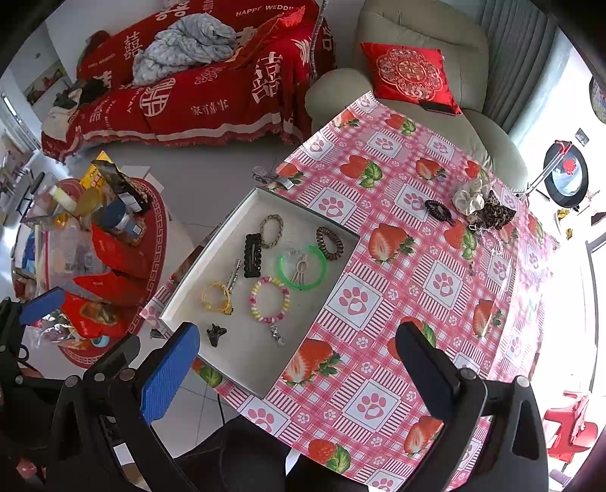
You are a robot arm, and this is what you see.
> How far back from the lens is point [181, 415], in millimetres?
I'd say 750 millimetres.
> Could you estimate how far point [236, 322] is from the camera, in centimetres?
Maybe 34 centimetres.
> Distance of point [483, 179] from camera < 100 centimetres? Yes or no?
Yes.
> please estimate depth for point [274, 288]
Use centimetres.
It's about 36 centimetres away.
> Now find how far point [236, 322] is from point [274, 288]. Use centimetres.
That's roughly 8 centimetres.
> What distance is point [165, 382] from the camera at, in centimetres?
It's about 7 centimetres away.
